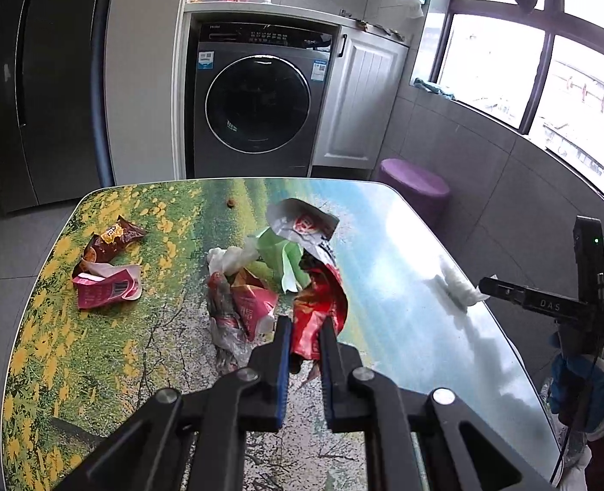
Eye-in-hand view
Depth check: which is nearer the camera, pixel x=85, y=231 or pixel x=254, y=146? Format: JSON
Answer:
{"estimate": "pixel x=85, y=231"}
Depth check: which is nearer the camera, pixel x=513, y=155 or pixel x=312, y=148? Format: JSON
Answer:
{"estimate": "pixel x=513, y=155"}
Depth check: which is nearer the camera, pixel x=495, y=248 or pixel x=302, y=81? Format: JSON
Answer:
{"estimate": "pixel x=495, y=248"}
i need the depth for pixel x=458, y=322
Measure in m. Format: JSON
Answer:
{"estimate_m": 0.263}
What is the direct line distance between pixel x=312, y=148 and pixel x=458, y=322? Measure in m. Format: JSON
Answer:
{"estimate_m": 1.199}
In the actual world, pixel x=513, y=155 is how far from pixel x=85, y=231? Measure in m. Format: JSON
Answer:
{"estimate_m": 1.142}
